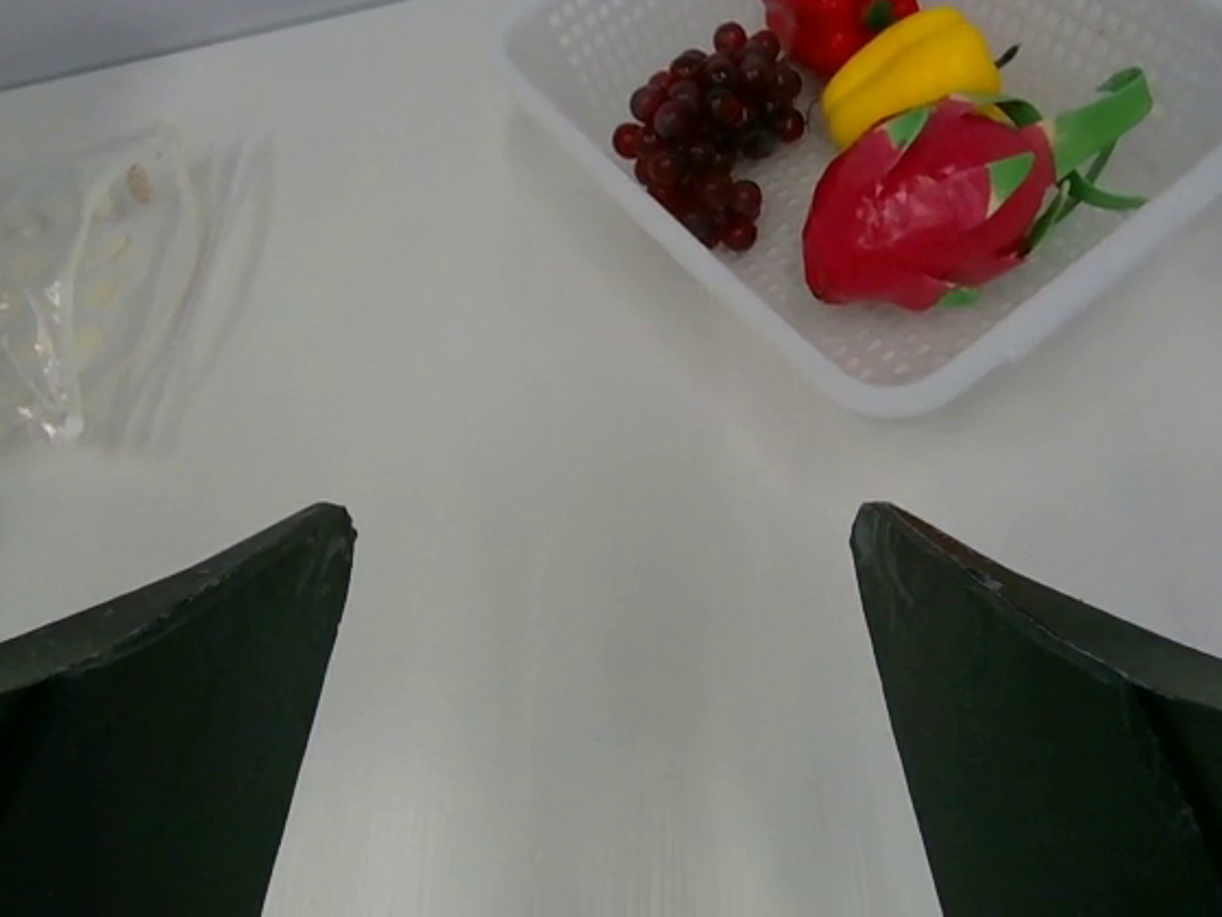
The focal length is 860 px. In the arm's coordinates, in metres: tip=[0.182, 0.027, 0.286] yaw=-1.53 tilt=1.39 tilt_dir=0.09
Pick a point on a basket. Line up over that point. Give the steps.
Basket: at (1092, 3)
Going straight down, the gripper lands at: (762, 738)
Error right in the image ≈ 0.200 m
Error up in the image ≈ 0.324 m
Image right, in the arm's axes = (cos(yaw), sin(yaw)) = (cos(-1.53), sin(-1.53)) = (0.041, -0.999)
Image up, in the arm's axes = (-sin(yaw), cos(yaw)) = (0.999, 0.041)
Move = error right × image right + error up × image up = 0.200 × (0.041, -0.999) + 0.324 × (0.999, 0.041) = (0.332, -0.187) m
New position = tip + move = (0.182, 0.027) + (0.332, -0.187) = (0.514, -0.160) m
Distance to move = √(0.332² + (-0.187)²) = 0.381 m
Lined up already (within 0.02 m)? 0.381 ≥ 0.02, so no
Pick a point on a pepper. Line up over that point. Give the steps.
Pepper: at (929, 57)
Going straight down, the gripper lands at: (762, 738)
Error right in the image ≈ 0.121 m
Error up in the image ≈ 0.314 m
Image right, in the arm's axes = (cos(yaw), sin(yaw)) = (cos(-1.53), sin(-1.53)) = (0.041, -0.999)
Image up, in the arm's axes = (-sin(yaw), cos(yaw)) = (0.999, 0.041)
Move = error right × image right + error up × image up = 0.121 × (0.041, -0.999) + 0.314 × (0.999, 0.041) = (0.319, -0.108) m
New position = tip + move = (0.182, 0.027) + (0.319, -0.108) = (0.501, -0.081) m
Distance to move = √(0.319² + (-0.108)²) = 0.337 m
Lined up already (within 0.02 m)? 0.337 ≥ 0.02, so no
